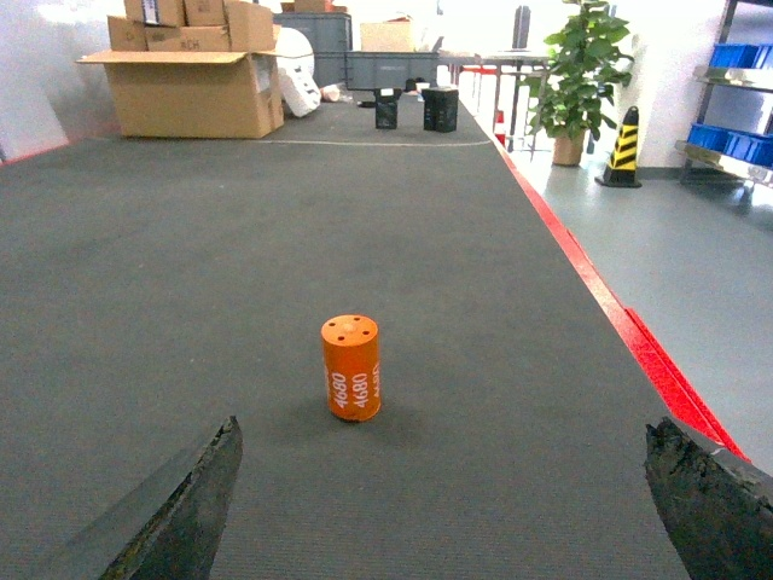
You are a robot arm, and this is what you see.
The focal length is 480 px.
Q1. From the TCP, which is closer: the red strip at (683, 399) or the orange cap?
A1. Closer one's the orange cap.

